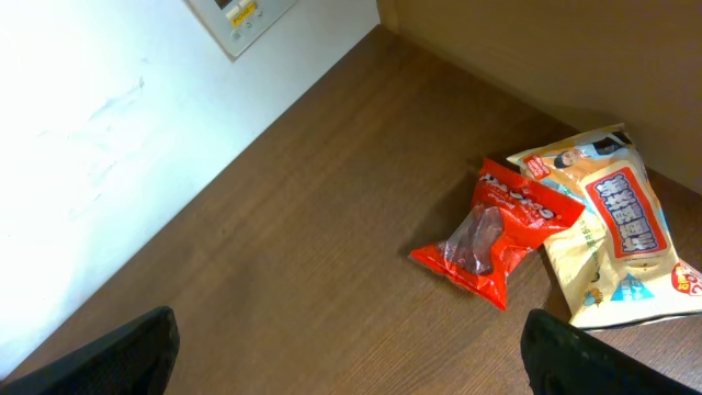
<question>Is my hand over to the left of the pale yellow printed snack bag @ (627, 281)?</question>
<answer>Yep</answer>
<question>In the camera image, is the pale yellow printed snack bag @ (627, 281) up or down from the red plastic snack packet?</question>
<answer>Down</answer>
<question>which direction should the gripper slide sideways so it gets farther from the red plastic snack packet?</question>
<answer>Left</answer>
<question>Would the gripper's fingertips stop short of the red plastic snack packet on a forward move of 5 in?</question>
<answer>Yep</answer>
